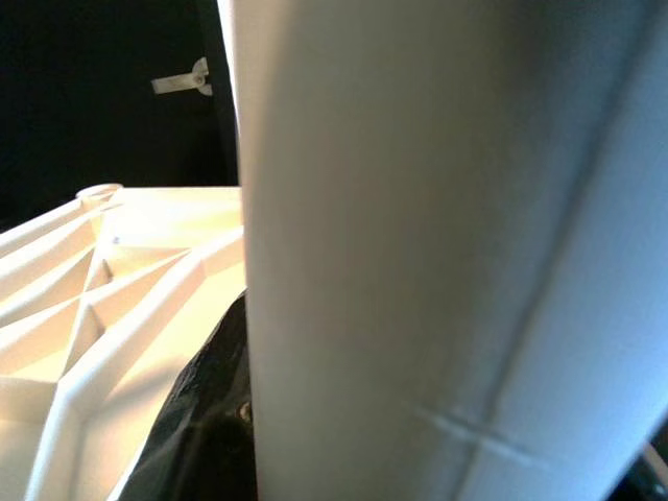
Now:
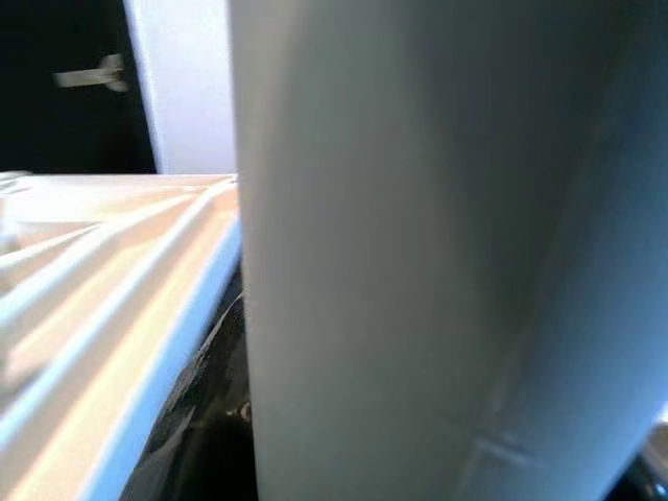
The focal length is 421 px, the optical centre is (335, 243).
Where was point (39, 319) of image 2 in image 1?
[126, 382]
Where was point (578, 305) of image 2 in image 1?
out of view
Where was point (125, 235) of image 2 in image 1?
[216, 263]
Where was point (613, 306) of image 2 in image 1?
out of view
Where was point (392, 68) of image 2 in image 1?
out of view
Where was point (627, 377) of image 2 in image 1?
out of view
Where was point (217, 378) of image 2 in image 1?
on the gripper
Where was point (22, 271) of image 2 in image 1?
[111, 311]
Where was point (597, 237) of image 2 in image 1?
out of view
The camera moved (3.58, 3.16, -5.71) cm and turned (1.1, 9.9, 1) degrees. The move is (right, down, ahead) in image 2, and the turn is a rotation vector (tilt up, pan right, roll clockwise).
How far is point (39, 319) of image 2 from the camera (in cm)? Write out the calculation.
Match in image 1: (126, 382)
Lens distortion: small
With the camera's turn undone = (126, 382) rotated by (-1.1, -9.9, -1) degrees = (27, 412)
Shift in y = 412 - 319 = 93 px
Pixels from centre = 412 - 243 = 169 px
Depth = (focal length * move down - pixels from centre * move ahead) / shift = (421 * 3.16 - 169 * (-5.71)) / 93 = (1330.36 - (-964.99)) / 93 = 2295.35 / 93 = 24.7 cm
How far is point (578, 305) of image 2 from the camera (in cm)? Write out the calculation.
Match in image 1: out of view, so can't triangulate
Depth ~ 4.7 cm
